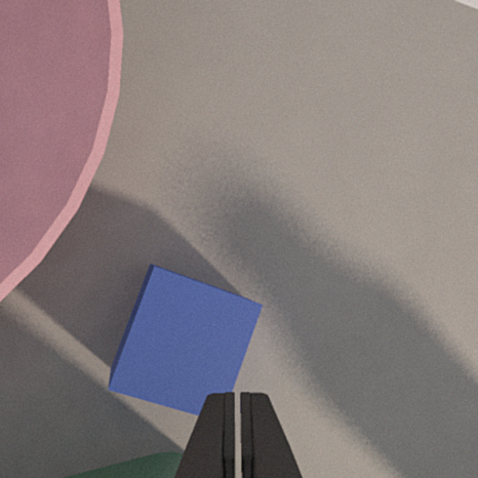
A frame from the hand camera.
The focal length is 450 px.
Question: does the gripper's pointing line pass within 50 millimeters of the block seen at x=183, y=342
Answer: Yep

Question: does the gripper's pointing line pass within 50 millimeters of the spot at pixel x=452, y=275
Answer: Nope

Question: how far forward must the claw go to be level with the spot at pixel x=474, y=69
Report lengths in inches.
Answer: 5.2 inches

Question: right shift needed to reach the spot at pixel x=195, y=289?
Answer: Nope

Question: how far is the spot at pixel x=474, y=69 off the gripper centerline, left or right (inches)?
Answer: Right: 4.0 inches

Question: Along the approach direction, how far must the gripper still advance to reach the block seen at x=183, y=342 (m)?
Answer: 0.045 meters

